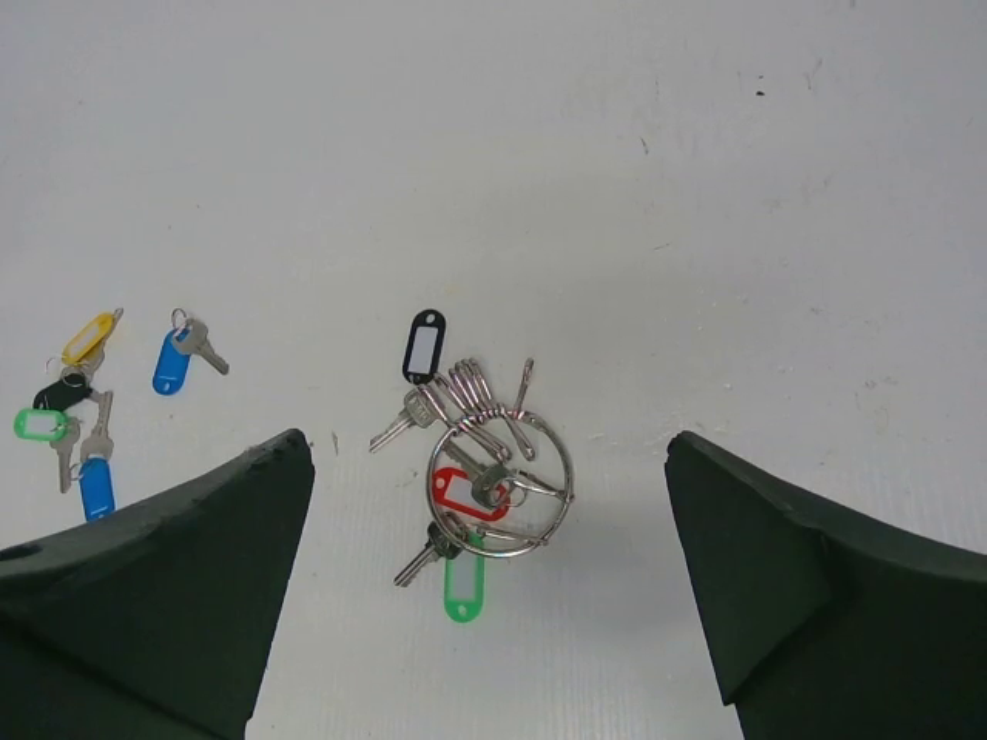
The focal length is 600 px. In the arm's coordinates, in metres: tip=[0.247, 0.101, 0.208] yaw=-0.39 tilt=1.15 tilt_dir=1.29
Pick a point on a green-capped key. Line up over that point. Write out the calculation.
Green-capped key: pixel (42, 424)
Going straight down, the gripper lands at: (576, 493)
Offset right in the picture ≈ -0.379 m
Offset up in the picture ≈ 0.051 m
Picture right, in the arm's axes = (cos(yaw), sin(yaw)) = (cos(-0.39), sin(-0.39)) = (0.925, -0.380)
Picture up, in the arm's axes = (-sin(yaw), cos(yaw)) = (0.380, 0.925)
Move = offset right × picture right + offset up × picture up = -0.379 × (0.925, -0.380) + 0.051 × (0.380, 0.925) = (-0.331, 0.191) m
Target = tip + move = (0.247, 0.101) + (-0.331, 0.191) = (-0.084, 0.292) m
Distance to move = √((-0.331)² + 0.191²) = 0.382 m
Lined up before moving (within 0.02 m)? 0.382 ≥ 0.02, so no
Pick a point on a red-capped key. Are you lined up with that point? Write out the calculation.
Red-capped key: pixel (451, 484)
Going straight down, the gripper lands at: (576, 493)
Offset right in the picture ≈ -0.073 m
Offset up in the picture ≈ 0.006 m
Picture right, in the arm's axes = (cos(yaw), sin(yaw)) = (cos(-0.39), sin(-0.39)) = (0.925, -0.380)
Picture up, in the arm's axes = (-sin(yaw), cos(yaw)) = (0.380, 0.925)
Move = offset right × picture right + offset up × picture up = -0.073 × (0.925, -0.380) + 0.006 × (0.380, 0.925) = (-0.065, 0.033) m
Target = tip + move = (0.247, 0.101) + (-0.065, 0.033) = (0.182, 0.134) m
Distance to move = √((-0.065)² + 0.033²) = 0.073 m
Lined up (within 0.02 m)? 0.073 ≥ 0.02, so no
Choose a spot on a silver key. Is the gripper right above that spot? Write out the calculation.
Silver key: pixel (196, 343)
Going straight down, the gripper lands at: (576, 493)
Offset right in the picture ≈ -0.258 m
Offset up in the picture ≈ 0.104 m
Picture right, in the arm's axes = (cos(yaw), sin(yaw)) = (cos(-0.39), sin(-0.39)) = (0.925, -0.380)
Picture up, in the arm's axes = (-sin(yaw), cos(yaw)) = (0.380, 0.925)
Move = offset right × picture right + offset up × picture up = -0.258 × (0.925, -0.380) + 0.104 × (0.380, 0.925) = (-0.199, 0.194) m
Target = tip + move = (0.247, 0.101) + (-0.199, 0.194) = (0.048, 0.295) m
Distance to move = √((-0.199)² + 0.194²) = 0.278 m
Lined up (within 0.02 m)? 0.278 ≥ 0.02, so no
